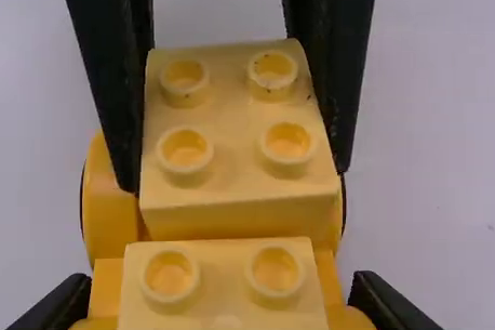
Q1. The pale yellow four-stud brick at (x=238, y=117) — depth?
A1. 75 mm.

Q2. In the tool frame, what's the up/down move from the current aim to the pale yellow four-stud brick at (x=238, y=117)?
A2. Up: 44 mm.

